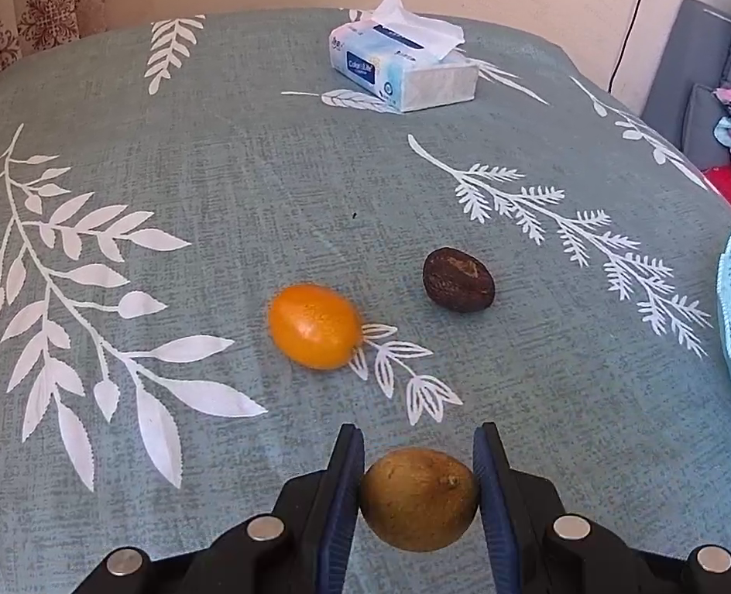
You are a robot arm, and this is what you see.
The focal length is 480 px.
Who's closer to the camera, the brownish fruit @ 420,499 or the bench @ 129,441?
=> brownish fruit
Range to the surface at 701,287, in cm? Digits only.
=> 29.3
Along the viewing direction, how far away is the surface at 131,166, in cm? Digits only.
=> 31.9
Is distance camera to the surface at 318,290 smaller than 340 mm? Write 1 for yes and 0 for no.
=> 1
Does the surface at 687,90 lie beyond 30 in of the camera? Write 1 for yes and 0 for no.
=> 1
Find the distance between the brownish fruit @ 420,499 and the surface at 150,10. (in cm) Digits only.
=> 124.2
